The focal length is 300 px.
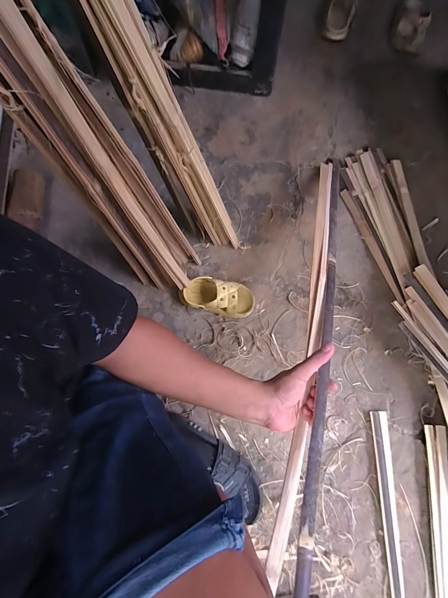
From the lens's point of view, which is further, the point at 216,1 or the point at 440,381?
the point at 216,1

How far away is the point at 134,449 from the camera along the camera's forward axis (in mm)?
302

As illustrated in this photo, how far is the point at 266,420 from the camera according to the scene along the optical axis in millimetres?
419

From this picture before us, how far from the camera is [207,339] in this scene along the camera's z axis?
27.60 inches

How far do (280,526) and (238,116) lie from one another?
3.248 feet

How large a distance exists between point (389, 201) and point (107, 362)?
0.802 m

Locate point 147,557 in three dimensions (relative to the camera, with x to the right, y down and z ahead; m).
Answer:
(-0.059, 0.196, 0.224)

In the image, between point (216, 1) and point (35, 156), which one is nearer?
point (216, 1)

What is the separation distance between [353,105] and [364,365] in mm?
804

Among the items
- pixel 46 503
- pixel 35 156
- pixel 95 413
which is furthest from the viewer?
pixel 35 156

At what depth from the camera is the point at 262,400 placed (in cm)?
41.7

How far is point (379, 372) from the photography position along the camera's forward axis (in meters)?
0.697

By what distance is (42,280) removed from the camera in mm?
178

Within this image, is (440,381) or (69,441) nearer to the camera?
(69,441)

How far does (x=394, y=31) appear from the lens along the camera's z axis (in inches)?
39.66

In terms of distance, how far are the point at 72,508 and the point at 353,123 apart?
1.112 meters

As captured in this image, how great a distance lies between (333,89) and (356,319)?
0.755m

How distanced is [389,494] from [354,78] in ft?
3.845

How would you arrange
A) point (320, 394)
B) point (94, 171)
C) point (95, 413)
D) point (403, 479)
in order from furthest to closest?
point (403, 479)
point (320, 394)
point (94, 171)
point (95, 413)

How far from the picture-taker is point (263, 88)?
0.898 metres

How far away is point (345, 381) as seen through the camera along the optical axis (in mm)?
690

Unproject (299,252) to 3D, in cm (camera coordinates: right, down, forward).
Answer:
(19.5, -12.1, 77.8)

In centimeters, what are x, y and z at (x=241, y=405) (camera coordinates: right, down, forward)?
(2.3, 14.9, 41.5)
